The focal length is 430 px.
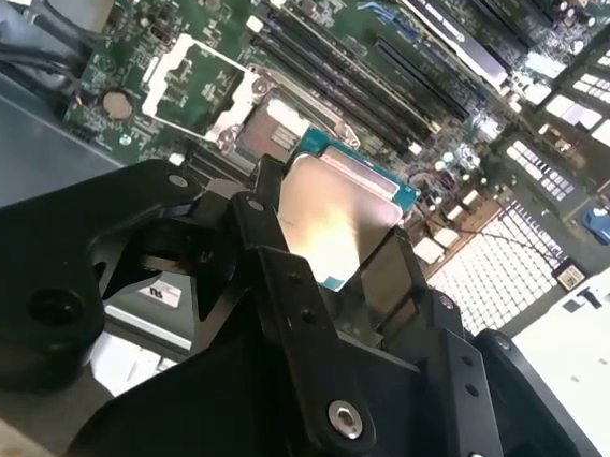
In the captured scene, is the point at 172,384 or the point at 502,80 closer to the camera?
the point at 172,384

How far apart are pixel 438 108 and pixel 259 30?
142 mm

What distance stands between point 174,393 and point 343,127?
0.28 meters

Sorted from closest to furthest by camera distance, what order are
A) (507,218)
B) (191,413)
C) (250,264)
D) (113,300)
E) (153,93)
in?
(191,413) → (250,264) → (113,300) → (153,93) → (507,218)

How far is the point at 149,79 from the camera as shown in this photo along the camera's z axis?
275 millimetres

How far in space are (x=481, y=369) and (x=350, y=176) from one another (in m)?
0.07

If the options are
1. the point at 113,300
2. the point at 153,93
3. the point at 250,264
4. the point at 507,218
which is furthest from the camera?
the point at 507,218

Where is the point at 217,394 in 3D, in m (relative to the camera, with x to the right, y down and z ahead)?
(-0.014, 0.026, 0.067)

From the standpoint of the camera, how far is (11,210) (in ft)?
0.24

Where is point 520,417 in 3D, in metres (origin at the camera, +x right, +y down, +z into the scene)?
(0.049, 0.044, 0.095)

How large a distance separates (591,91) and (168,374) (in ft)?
1.06

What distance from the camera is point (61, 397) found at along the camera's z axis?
0.06m

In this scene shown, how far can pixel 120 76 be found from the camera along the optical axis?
1.009 feet

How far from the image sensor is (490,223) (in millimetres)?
326

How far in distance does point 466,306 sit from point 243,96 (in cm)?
22.1

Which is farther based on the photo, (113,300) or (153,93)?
(153,93)

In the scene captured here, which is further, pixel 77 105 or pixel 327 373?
pixel 77 105

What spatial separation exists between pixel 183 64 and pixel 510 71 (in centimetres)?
23.5

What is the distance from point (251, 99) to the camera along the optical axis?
31.1 cm

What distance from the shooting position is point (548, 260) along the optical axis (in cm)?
26.0

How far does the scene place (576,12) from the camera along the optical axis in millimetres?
279

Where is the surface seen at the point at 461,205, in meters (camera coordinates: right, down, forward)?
(0.128, -0.019, 0.344)

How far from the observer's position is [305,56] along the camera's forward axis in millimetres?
296
